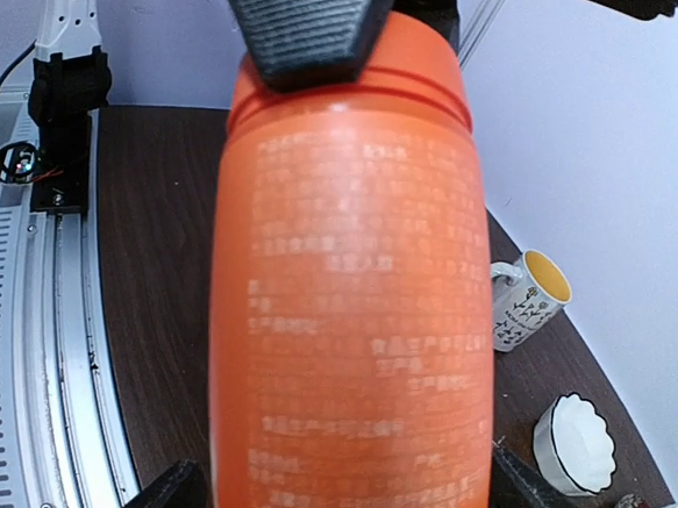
Q: distance gripper fingertips→the bottle at [350, 302]?
A: 6.6 centimetres.
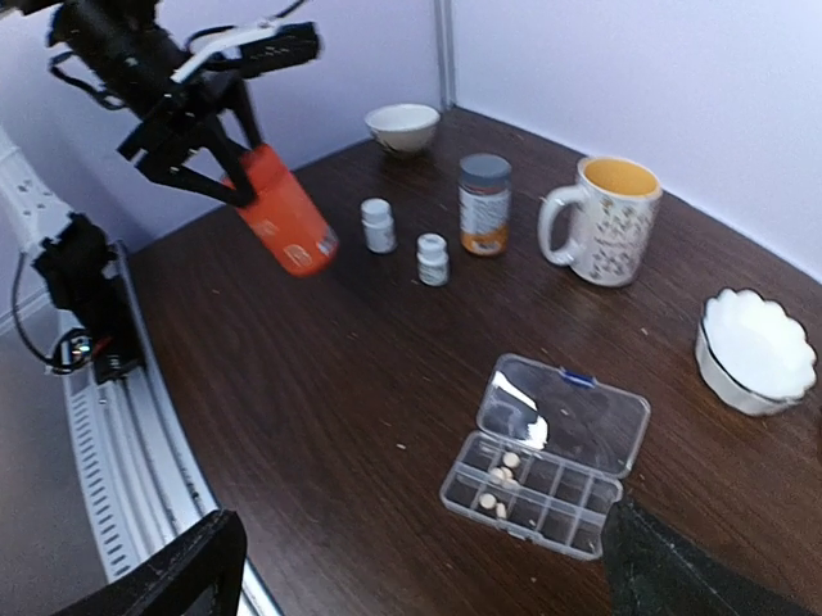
Q: distance gripper fingertips→the white bottle at [378, 223]?
A: 42.9 centimetres.
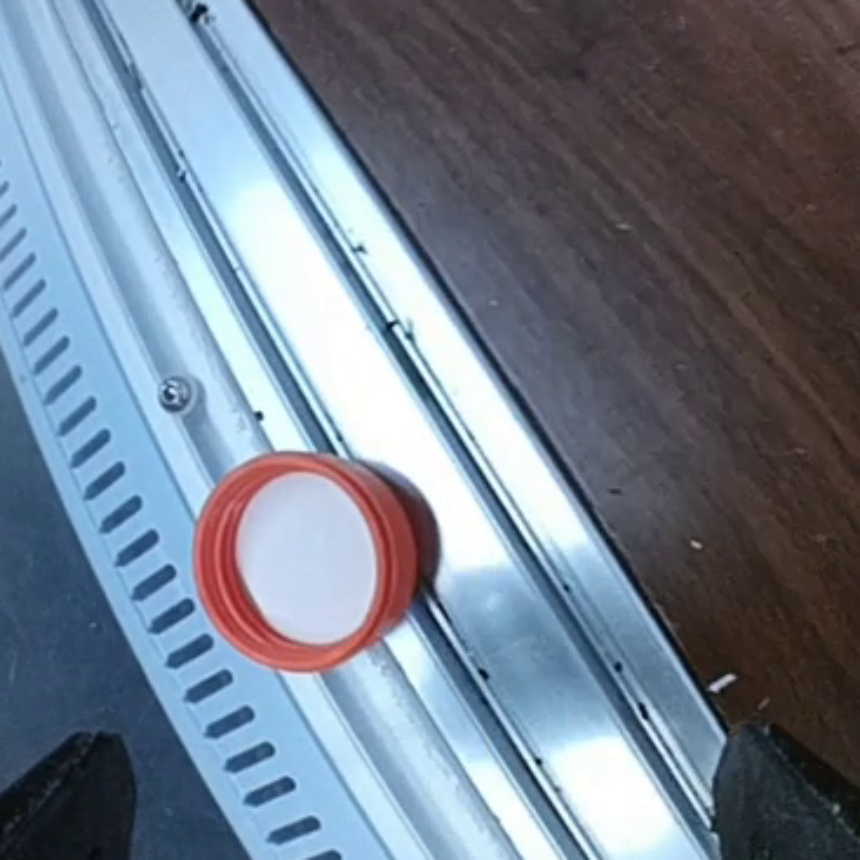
Q: distance gripper fingertips→the orange cap at [391, 511]?
A: 9.0 centimetres.
